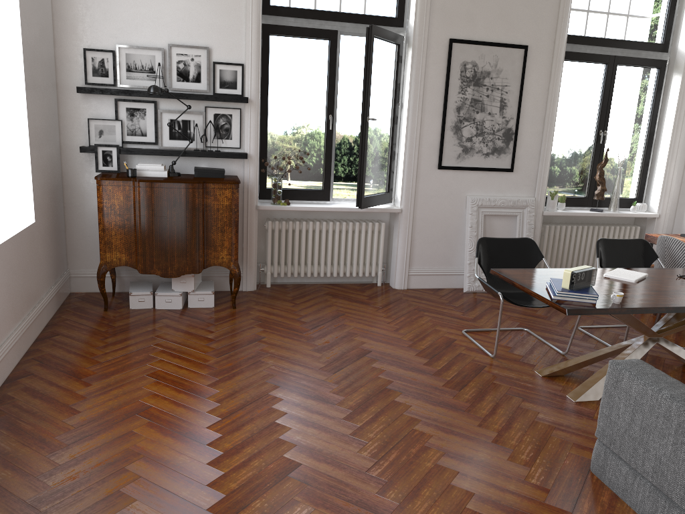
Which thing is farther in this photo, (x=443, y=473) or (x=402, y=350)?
(x=402, y=350)

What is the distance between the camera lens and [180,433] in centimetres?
338

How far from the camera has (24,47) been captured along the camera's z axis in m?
4.42

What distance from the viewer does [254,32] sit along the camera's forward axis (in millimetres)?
5619

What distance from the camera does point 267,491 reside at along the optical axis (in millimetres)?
2898

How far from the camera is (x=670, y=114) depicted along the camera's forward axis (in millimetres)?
6937

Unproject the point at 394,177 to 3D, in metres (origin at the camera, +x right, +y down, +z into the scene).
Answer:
(0.58, -1.03, 6.58)

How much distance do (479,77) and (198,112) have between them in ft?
9.59

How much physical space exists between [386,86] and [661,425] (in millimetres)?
4364

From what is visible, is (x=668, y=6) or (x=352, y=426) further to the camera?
(x=668, y=6)

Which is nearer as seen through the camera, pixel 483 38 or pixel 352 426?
pixel 352 426

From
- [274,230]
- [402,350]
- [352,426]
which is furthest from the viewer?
[274,230]

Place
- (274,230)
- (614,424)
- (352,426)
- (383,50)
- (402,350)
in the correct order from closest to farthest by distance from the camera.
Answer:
1. (614,424)
2. (352,426)
3. (402,350)
4. (383,50)
5. (274,230)

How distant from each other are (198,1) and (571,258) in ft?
16.4

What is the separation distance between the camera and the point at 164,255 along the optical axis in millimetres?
5287

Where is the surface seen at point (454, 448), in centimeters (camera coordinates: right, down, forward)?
(64, 102, 338)

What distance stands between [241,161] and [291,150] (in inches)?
24.2

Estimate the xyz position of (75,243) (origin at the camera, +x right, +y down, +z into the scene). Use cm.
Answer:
(-259, -26, 575)

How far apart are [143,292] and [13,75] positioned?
2.05 m

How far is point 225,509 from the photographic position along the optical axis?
2749 mm

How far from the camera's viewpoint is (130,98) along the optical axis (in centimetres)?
554

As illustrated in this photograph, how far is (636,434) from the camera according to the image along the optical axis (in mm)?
2889

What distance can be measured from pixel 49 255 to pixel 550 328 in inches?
179
